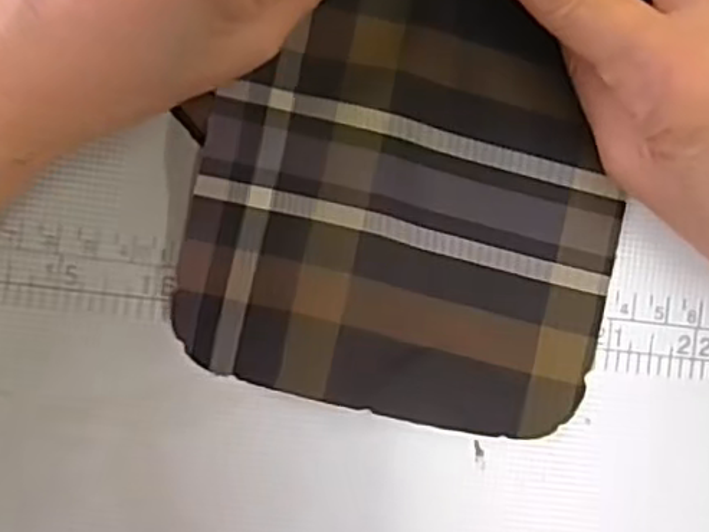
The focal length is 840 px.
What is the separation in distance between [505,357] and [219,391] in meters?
0.079

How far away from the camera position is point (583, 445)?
0.240m

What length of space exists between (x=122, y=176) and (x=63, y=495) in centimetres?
8.8

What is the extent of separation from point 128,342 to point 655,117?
148mm

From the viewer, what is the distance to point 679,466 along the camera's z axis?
0.244 meters

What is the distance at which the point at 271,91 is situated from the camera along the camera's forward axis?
22.6 centimetres

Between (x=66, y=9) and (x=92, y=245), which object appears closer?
(x=66, y=9)

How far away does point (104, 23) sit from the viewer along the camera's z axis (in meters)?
0.178

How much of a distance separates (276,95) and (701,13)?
0.356 feet

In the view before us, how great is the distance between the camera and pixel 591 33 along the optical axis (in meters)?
0.192

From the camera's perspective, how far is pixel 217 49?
0.192 meters

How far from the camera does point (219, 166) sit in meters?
0.223

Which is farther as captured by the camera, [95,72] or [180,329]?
[180,329]

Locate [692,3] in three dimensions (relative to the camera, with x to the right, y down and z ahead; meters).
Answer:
(0.077, -0.060, 0.184)

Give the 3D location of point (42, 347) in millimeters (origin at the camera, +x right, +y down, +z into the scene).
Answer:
(-84, 21, 235)

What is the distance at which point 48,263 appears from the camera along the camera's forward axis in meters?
0.232

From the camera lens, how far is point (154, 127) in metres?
0.231

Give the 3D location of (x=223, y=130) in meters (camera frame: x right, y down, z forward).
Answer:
(-0.034, -0.036, 0.222)

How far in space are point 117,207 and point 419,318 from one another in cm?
8.8

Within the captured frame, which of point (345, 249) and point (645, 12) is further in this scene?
point (345, 249)

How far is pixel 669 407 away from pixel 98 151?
176mm
